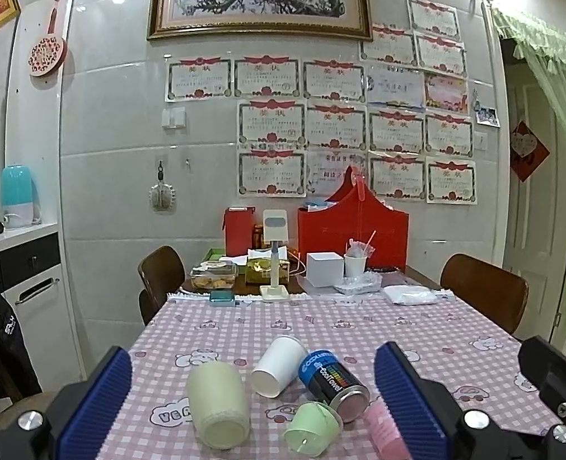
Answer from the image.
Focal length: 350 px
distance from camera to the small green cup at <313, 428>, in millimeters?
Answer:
344 mm
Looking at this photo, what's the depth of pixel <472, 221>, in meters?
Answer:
1.472 m
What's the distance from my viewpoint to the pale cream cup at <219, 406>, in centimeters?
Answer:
35.9 cm
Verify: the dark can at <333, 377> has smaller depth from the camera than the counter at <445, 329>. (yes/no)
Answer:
yes
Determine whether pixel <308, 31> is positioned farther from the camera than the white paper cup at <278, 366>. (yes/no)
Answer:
yes
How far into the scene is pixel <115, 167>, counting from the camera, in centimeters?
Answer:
134.3 cm
